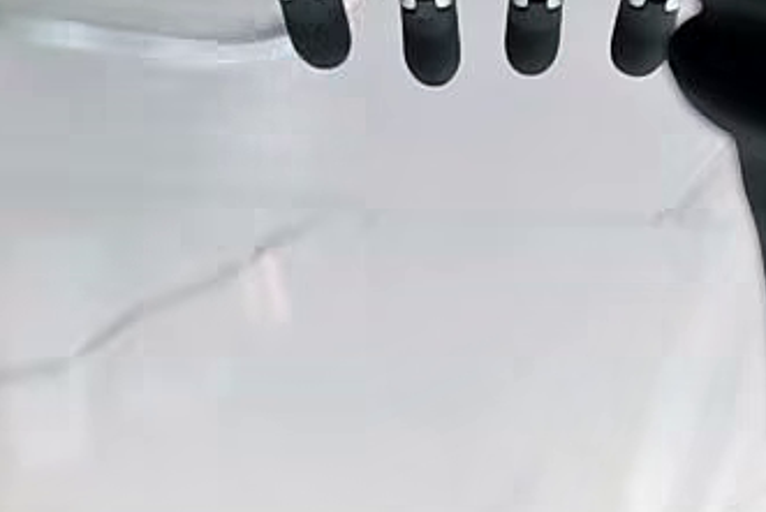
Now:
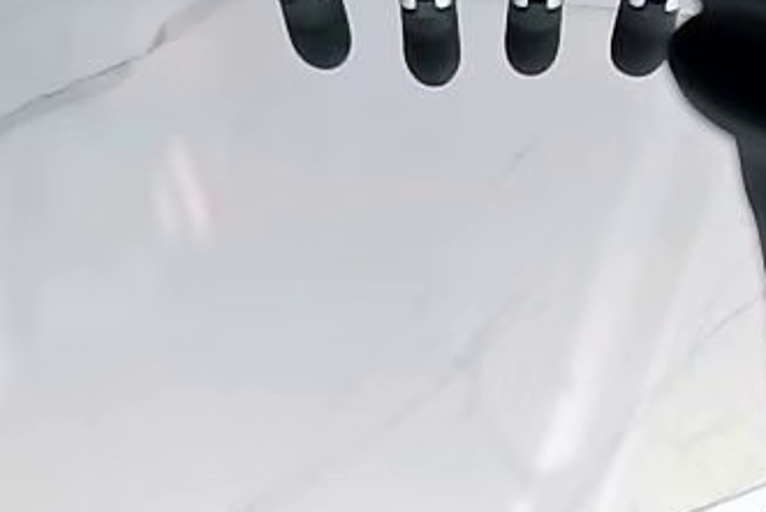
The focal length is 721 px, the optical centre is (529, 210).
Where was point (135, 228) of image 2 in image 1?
[217, 385]
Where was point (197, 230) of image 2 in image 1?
[266, 388]
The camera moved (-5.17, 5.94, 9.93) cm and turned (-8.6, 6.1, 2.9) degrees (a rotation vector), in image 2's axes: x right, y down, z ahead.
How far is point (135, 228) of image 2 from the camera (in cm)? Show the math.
In image 1: (217, 385)
Lens distortion: small
Corrected for the turn = (217, 385) rotated by (8.6, -6.1, -2.9) degrees = (138, 297)
Parallax in y = 297 - 228 = 69 px
Pixels from centre = 297 - 210 = 87 px
Depth = (focal length * move down - pixels from centre * move ahead) / parallax = (721 * 5.94 - 87 * 9.93) / 69 = (4282.74 - 863.91) / 69 = 3418.83 / 69 = 49.5 cm
